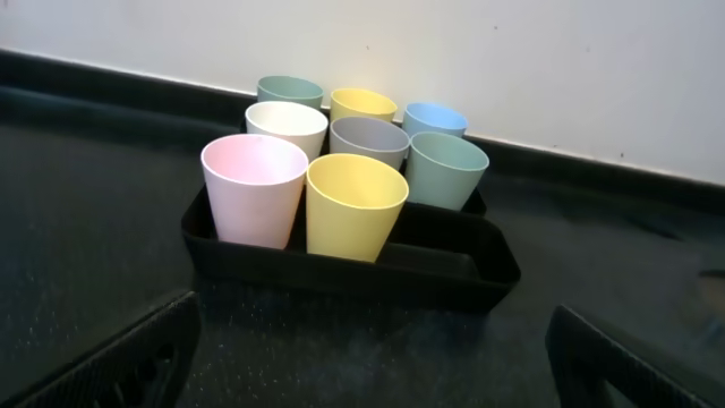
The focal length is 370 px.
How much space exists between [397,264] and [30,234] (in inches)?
11.69

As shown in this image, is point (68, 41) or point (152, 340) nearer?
point (152, 340)

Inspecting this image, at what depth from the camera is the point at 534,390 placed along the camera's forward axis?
0.819 feet

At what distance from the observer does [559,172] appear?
1.672ft

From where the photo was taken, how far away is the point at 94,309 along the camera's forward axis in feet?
0.79

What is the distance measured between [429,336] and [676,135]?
48.2 cm

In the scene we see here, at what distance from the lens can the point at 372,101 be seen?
1.457 ft

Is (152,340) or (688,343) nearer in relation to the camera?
(152,340)

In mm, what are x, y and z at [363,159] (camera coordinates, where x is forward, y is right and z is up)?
(292, 7, 36)

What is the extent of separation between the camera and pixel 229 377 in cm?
21.9

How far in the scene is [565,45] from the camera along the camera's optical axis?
1.429 feet

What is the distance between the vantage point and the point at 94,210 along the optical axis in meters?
0.32

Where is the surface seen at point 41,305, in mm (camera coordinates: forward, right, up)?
(237, -204, -65)

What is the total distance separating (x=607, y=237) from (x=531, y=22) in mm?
272

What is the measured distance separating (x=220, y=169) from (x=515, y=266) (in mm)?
244

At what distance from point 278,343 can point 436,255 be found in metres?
0.17

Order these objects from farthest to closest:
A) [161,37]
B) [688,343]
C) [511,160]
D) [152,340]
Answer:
1. [511,160]
2. [161,37]
3. [688,343]
4. [152,340]

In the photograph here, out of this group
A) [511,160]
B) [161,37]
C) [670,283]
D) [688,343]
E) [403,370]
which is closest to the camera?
[403,370]

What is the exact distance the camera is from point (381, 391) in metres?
0.23

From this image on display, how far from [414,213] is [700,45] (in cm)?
42.2

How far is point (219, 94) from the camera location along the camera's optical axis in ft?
1.53

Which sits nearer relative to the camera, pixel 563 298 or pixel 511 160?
pixel 563 298

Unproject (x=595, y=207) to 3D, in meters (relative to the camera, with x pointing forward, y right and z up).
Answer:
(0.503, 0.332, -0.004)
